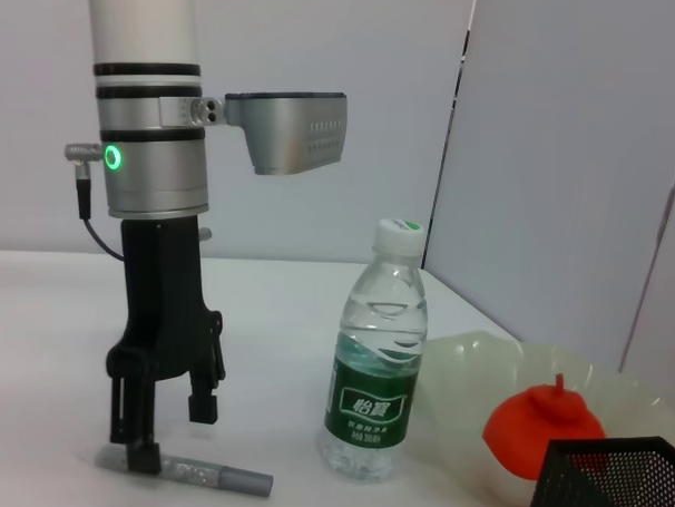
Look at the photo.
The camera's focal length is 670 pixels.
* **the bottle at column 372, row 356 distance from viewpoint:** 43.8cm.
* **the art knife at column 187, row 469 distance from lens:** 43.1cm.
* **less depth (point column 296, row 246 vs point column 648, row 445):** Point column 648, row 445.
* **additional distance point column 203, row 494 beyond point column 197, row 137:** 6.0cm.
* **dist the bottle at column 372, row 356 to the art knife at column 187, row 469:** 13.7cm.
